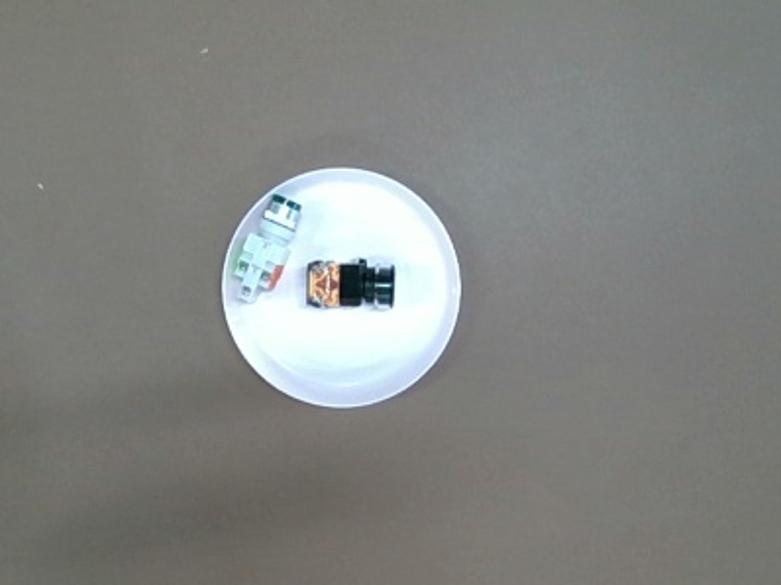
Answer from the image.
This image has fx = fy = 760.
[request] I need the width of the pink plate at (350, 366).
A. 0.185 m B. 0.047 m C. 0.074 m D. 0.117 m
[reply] A
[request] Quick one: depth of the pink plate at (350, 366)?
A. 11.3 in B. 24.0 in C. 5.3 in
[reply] B
